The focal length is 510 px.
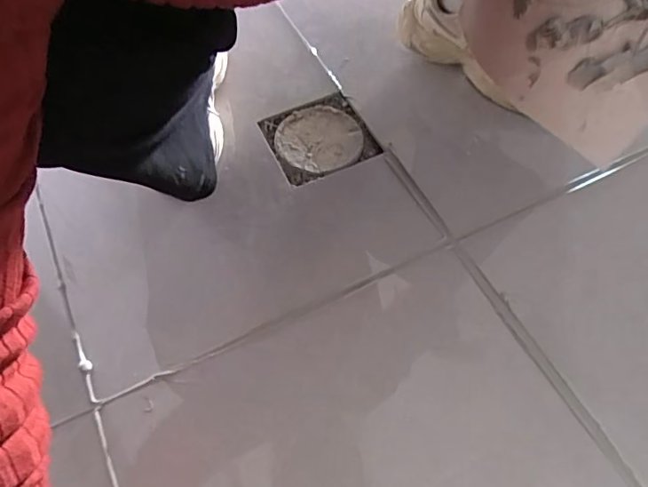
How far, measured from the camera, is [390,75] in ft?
2.29

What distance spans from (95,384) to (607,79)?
49.0 cm

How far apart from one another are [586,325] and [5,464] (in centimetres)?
49.5

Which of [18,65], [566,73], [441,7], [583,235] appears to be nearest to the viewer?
[18,65]

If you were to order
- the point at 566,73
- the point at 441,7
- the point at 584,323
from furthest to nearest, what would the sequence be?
the point at 441,7
the point at 584,323
the point at 566,73

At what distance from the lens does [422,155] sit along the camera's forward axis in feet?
2.17

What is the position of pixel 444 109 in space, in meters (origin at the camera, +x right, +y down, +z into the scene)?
(0.160, -0.178, 0.685)

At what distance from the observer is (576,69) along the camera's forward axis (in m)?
0.32

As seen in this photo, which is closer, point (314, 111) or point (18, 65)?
point (18, 65)

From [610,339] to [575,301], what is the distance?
0.05 m

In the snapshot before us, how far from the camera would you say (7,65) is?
20.2 centimetres

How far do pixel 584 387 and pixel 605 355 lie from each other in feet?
0.13

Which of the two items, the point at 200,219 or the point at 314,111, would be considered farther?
the point at 314,111

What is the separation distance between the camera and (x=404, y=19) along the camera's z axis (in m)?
0.69

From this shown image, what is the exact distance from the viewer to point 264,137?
64.5cm

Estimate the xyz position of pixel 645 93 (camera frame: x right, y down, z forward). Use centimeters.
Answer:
(20.4, -9.5, 32.6)

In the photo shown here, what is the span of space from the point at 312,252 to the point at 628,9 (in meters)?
0.35

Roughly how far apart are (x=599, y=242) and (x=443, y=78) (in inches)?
11.56

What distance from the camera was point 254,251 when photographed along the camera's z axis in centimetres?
55.5

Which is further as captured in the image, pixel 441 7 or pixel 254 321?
pixel 441 7

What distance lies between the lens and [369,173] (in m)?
0.61

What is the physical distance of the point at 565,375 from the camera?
0.49 meters

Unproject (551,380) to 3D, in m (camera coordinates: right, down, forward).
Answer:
(0.215, 0.129, 0.485)
